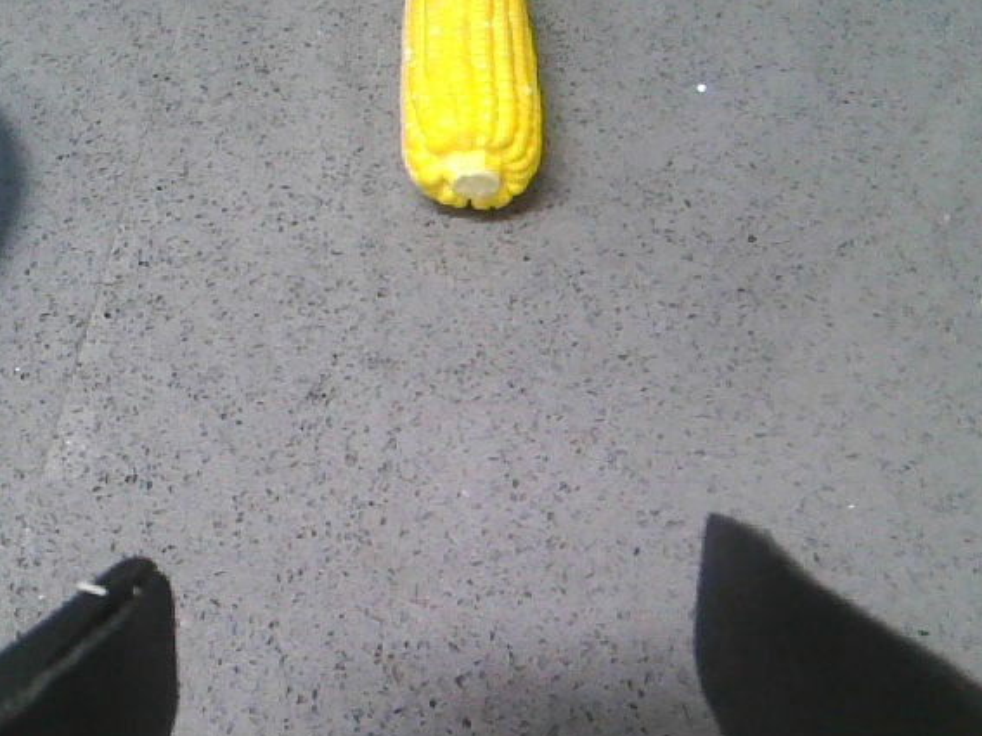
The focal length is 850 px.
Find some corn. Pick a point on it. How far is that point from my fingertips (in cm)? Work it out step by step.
Where the fingertips would meet: at (445, 613), depth: about 11.7 cm
Corn: at (470, 61), depth: about 30.3 cm
Forward = object depth - fingertip depth = 30.3 - 11.7 = 18.6 cm
Right of the fingertips: about 1.3 cm
Down from the fingertips: about -14.5 cm
Straight-line distance = sqrt(forward^2 + right^2 + down^2) = sqrt(18.6^2 + 1.3^2 + (-14.5)^2) = 23.6 cm
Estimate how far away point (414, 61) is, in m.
0.31
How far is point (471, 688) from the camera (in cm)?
23.6
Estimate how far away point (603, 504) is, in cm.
26.3
